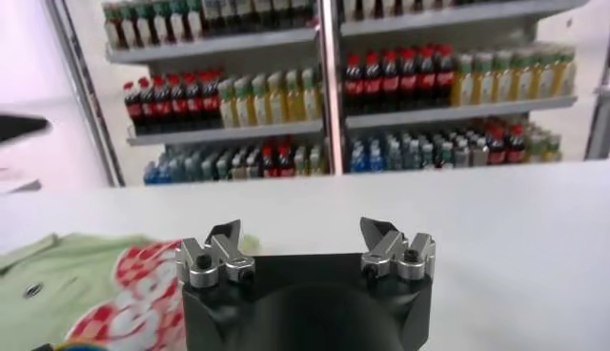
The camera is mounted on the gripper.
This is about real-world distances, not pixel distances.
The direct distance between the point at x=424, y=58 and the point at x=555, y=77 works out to 49 cm.
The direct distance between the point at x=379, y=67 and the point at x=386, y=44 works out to 26 cm.
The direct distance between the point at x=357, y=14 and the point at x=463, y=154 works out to 70 cm.
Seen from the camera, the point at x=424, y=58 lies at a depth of 122 cm.
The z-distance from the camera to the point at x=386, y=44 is 143 cm.
